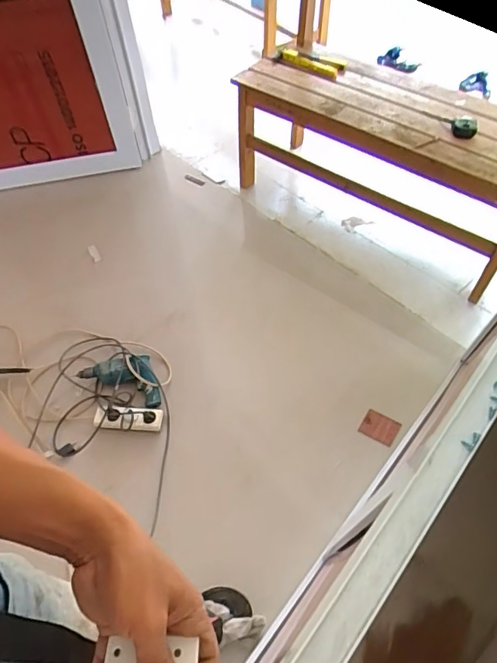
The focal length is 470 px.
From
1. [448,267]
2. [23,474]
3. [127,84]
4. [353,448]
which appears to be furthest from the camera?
[448,267]

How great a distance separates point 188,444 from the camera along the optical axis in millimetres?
1432

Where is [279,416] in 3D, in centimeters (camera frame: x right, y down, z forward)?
(10.2, 27.6, 151.4)

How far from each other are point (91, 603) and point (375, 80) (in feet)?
5.913

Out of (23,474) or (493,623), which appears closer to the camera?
(23,474)

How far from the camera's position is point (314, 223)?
5.963 feet

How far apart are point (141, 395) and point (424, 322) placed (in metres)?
0.949

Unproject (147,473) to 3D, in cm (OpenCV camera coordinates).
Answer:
(-28.1, 39.6, 129.7)

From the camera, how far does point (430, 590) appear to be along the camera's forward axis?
109.4cm

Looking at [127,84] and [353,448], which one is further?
[127,84]

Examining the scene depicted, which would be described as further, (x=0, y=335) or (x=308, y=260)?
(x=308, y=260)

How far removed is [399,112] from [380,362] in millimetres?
830

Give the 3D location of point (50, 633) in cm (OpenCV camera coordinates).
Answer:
(-18.6, 28.5, 44.0)

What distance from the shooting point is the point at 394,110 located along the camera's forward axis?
1.540m

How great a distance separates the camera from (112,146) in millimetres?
1839

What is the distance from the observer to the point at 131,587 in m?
0.329

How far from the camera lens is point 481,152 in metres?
1.368

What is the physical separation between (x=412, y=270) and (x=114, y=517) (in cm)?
156.1

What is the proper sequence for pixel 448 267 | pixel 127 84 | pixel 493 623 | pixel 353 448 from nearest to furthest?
pixel 493 623 → pixel 353 448 → pixel 127 84 → pixel 448 267

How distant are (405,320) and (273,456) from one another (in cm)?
64.9

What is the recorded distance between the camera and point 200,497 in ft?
4.445

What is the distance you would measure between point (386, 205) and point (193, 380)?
2.960ft

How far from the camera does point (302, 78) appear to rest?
5.546 ft
